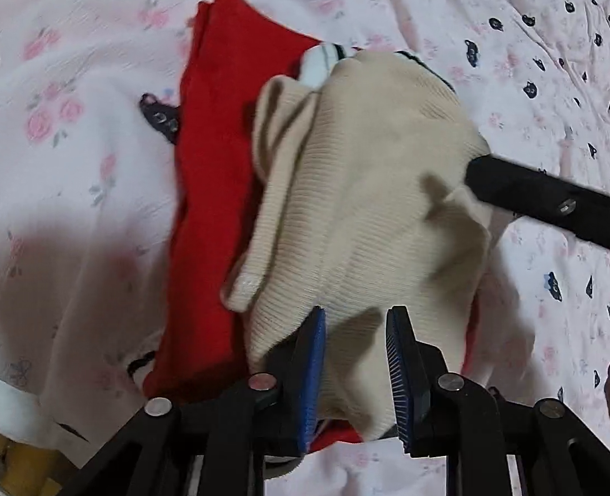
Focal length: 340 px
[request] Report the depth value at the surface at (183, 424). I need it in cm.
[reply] 7.0 centimetres
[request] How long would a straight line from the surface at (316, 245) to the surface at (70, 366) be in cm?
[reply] 9.9 centimetres
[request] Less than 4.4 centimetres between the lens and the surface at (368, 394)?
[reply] no
